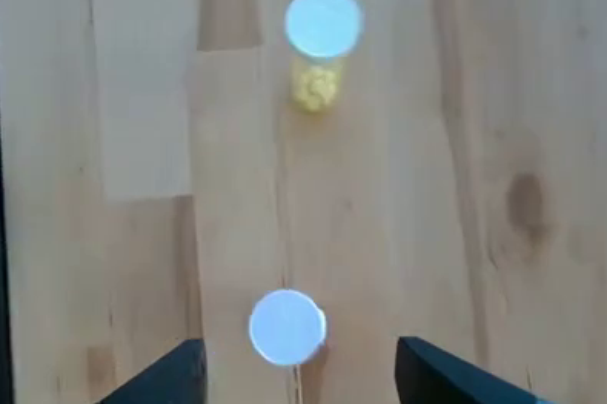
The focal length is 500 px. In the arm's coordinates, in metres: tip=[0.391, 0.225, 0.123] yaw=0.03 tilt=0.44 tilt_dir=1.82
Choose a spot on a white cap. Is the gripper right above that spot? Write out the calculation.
White cap: pixel (288, 323)
Going straight down, the gripper lands at: (312, 339)
Offset right in the picture ≈ -0.008 m
Offset up in the picture ≈ 0.005 m
Picture right, in the arm's axes = (cos(yaw), sin(yaw)) = (cos(0.03), sin(0.03)) = (1.000, 0.030)
Picture up, in the arm's axes = (-sin(yaw), cos(yaw)) = (-0.030, 1.000)
Move = offset right * picture right + offset up * picture up = -0.008 * (1.000, 0.030) + 0.005 * (-0.030, 1.000) = (-0.008, 0.005) m
Target = tip + move = (0.391, 0.225) + (-0.008, 0.005) = (0.383, 0.230) m
Length of the move = sqrt((-0.008)^2 + 0.005^2) = 0.009 m
Lined up (within 0.02 m)? 0.009 < 0.02, so yes
